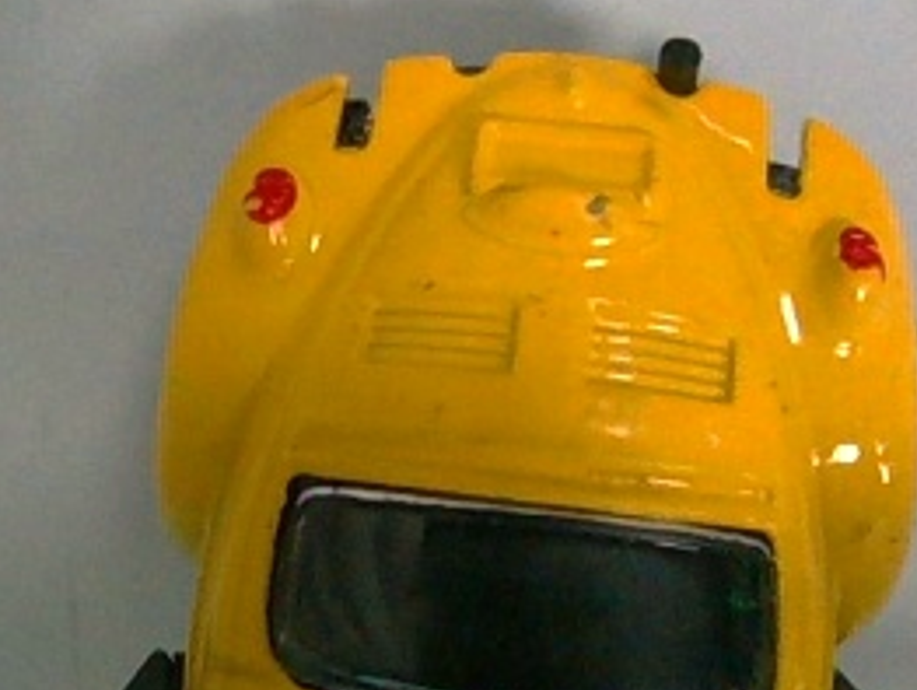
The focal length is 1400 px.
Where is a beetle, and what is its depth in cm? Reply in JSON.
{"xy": [523, 562], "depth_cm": 7.1}
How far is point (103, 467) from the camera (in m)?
0.124
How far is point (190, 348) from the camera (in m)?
0.084
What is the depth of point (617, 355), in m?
0.073
